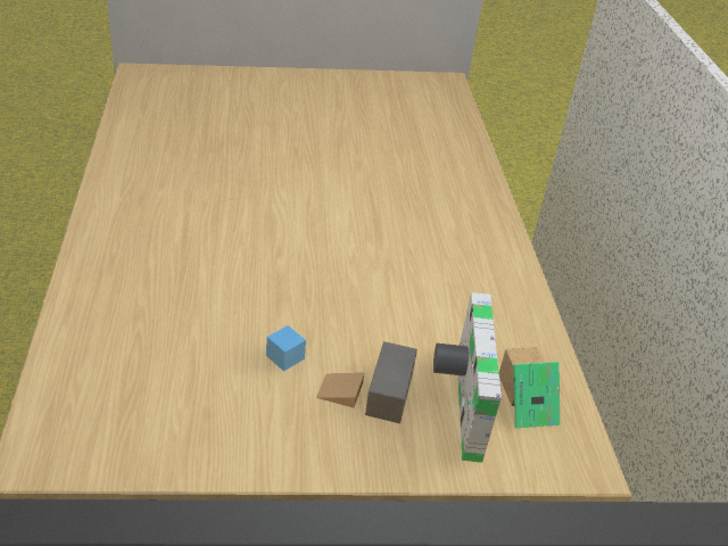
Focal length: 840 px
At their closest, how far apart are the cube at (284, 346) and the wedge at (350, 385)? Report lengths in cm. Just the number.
3.6
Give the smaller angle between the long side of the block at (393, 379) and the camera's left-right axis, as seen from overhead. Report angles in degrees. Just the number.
78
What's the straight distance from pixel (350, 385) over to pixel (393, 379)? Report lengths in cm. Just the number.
5.8
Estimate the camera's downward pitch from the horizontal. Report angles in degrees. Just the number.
39
